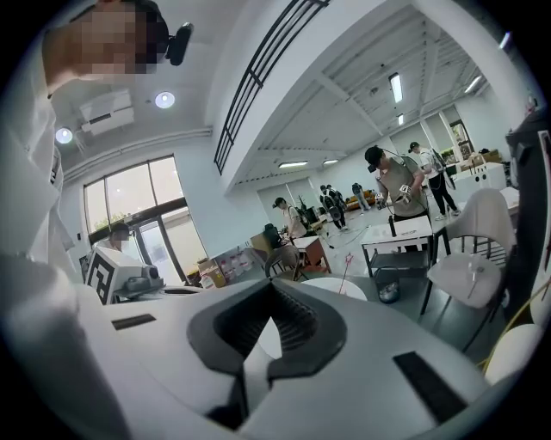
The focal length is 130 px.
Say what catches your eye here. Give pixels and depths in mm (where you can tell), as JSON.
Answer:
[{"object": "stick", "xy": [348, 263]}, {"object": "table", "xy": [331, 286], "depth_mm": 605}]

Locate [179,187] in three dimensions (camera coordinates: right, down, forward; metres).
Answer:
(-3.116, -0.924, 3.653)

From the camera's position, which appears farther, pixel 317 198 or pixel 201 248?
pixel 317 198

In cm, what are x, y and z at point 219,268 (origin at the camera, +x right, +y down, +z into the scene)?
(-142.7, 134.9, 304.9)

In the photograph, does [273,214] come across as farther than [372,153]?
Yes

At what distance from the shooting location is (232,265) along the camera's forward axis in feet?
10.989

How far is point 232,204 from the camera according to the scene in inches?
167.86

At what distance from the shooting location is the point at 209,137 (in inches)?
163.48

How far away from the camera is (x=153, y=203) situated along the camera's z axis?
3.176m

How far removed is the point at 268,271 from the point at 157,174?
15.289 ft

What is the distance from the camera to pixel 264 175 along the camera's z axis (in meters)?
4.865

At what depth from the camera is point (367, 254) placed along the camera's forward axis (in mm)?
1238

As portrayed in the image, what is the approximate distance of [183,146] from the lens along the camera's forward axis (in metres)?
3.680

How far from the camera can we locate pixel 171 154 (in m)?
3.539

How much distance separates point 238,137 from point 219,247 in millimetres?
3126

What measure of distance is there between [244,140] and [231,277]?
331.0 centimetres

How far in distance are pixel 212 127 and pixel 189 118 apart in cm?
93.2

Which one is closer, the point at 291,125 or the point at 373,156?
the point at 373,156
